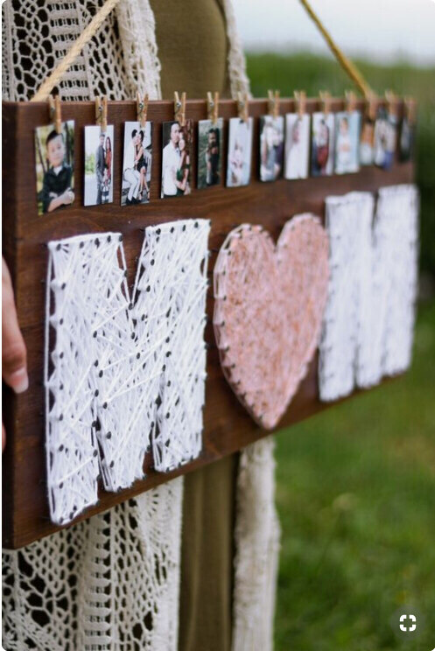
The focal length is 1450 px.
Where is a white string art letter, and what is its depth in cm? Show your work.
Location: (123, 359)
Edge pixels: (71, 519), (150, 227)
Apparent span = √((150 − 71)² + (519 − 227)²) = 302 px
Actual span ≈ 21.4 cm
Depth = focal length × actual span / apparent span = 1450 × 21.4 / 302 = 102.7 cm
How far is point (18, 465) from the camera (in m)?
0.96
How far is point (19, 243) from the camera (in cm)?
94.0
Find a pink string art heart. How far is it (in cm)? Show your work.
Location: (270, 311)
Edge pixels: (257, 422), (287, 222)
Apparent span = √((287 − 257)² + (422 − 222)²) = 202 px
Actual span ≈ 16.9 cm
Depth = focal length × actual span / apparent span = 1450 × 16.9 / 202 = 121.3 cm
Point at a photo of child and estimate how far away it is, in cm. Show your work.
Location: (54, 166)
Edge pixels: (51, 212), (62, 122)
Apparent span = √((62 − 51)² + (212 − 122)²) = 91 px
Actual span ≈ 5.9 cm
Depth = focal length × actual span / apparent span = 1450 × 5.9 / 91 = 94.0 cm
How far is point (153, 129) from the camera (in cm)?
104.9
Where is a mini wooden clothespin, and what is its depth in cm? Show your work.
Location: (55, 112)
Edge pixels: (52, 95), (59, 132)
Apparent span = √((59 − 52)² + (132 − 95)²) = 38 px
Actual span ≈ 2.4 cm
Depth = focal length × actual span / apparent span = 1450 × 2.4 / 38 = 91.6 cm
